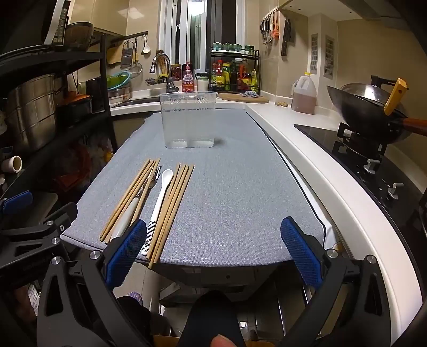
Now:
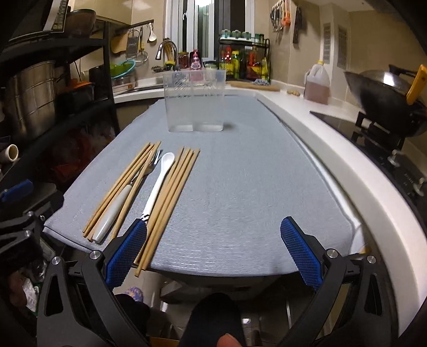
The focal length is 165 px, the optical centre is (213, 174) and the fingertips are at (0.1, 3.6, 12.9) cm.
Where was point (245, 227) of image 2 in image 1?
[232, 229]
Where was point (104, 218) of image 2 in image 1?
[118, 226]
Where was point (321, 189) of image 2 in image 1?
[299, 197]
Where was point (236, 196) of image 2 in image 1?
[225, 204]
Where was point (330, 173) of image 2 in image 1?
[307, 184]
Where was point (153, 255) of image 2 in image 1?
[161, 252]
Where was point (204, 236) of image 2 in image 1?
[200, 237]
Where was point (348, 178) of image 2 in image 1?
[321, 187]
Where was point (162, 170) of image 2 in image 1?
[163, 184]
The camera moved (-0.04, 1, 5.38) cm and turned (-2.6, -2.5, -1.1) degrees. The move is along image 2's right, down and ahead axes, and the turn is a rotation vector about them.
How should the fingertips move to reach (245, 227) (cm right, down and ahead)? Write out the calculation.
In image 1: (232, 229)
Lens distortion: small
Without the rotation = (232, 229) rotated by (2.6, 2.5, 1.1) degrees = (238, 222)
Disparity in x = 238 - 245 = -7 px, too small to triangulate
Estimated depth ~ 17.7 cm
Right of the camera ~ 3.6 cm
Down from the camera ~ 6.0 cm
Offset = (right, down, depth) - fingertips = (3.6, 6.0, 17.7) - (0.1, 3.6, 12.9) = (3.5, 2.4, 4.8) cm
Is that point where the fingertips would close? no
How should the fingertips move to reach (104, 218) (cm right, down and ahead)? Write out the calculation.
In image 1: (118, 226)
Lens distortion: too large to triangulate
Estimated depth ~ 16.6 cm
Right of the camera ~ -13.5 cm
Down from the camera ~ 5.4 cm
Offset = (right, down, depth) - fingertips = (-13.5, 5.4, 16.6) - (0.1, 3.6, 12.9) = (-13.6, 1.8, 3.7) cm
Is that point where the fingertips would close? no
